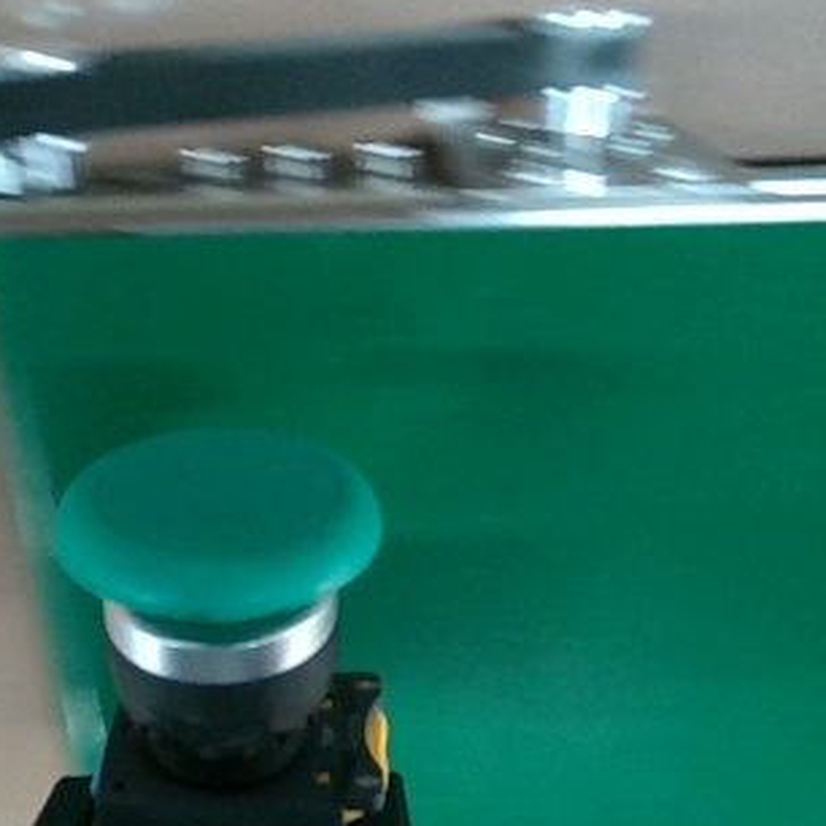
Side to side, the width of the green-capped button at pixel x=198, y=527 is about 4.1 centimeters.
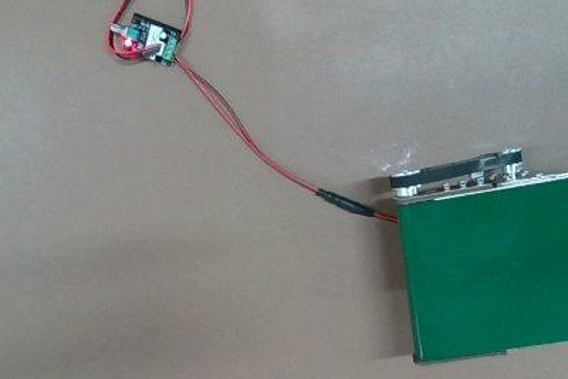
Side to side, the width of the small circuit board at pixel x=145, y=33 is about 3.3 centimeters.
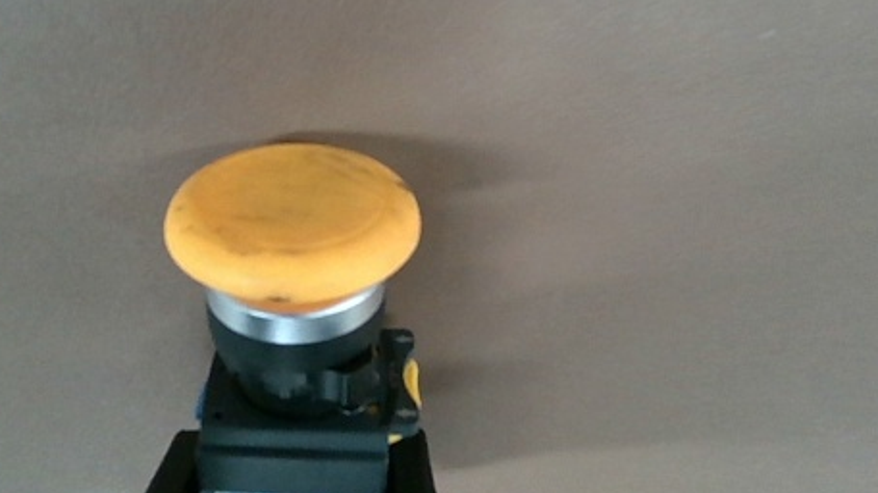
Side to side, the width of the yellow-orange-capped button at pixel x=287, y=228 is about 4.0 centimeters.
